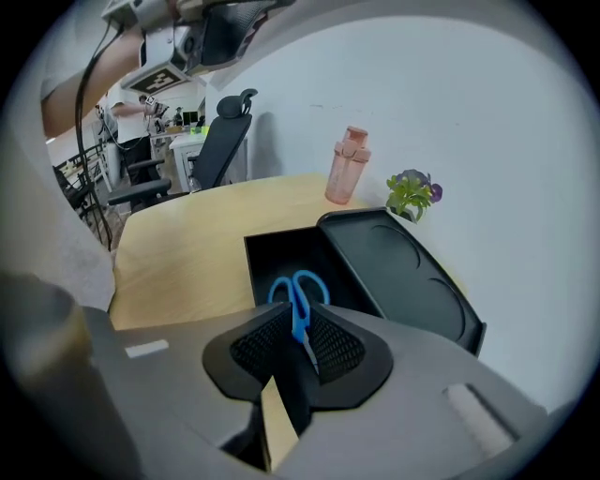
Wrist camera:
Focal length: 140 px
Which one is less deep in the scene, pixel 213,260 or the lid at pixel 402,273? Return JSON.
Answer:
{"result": "lid at pixel 402,273"}
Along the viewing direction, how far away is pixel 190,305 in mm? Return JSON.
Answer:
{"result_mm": 141}
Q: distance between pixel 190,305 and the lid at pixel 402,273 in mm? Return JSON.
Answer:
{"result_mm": 263}
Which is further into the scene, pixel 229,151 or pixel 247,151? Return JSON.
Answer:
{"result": "pixel 247,151"}
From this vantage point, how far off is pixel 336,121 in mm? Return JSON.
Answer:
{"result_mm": 399}
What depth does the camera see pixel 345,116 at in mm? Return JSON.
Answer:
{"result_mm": 366}
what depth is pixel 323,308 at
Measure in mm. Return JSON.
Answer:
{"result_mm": 95}
